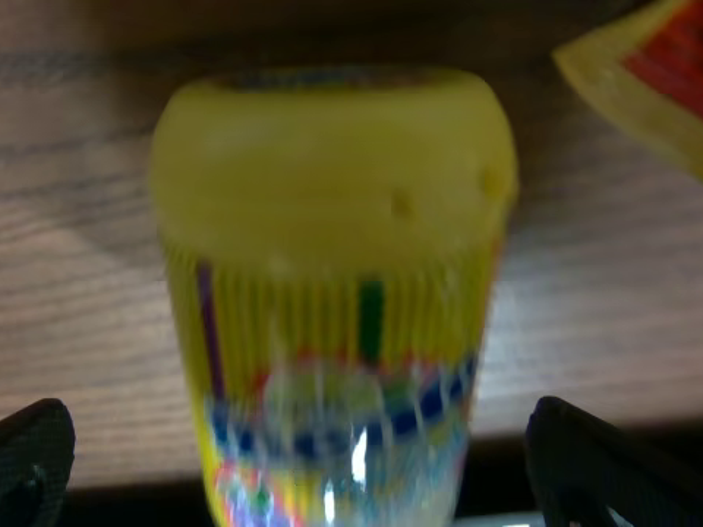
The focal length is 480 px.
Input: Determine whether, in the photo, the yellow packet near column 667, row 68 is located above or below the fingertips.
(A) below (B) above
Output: B
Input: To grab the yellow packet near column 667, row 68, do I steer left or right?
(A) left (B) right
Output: B
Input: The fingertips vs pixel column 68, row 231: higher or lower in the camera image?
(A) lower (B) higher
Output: A
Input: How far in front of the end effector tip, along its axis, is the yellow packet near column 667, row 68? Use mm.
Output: 16 mm
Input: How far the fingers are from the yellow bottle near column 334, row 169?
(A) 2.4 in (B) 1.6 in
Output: A
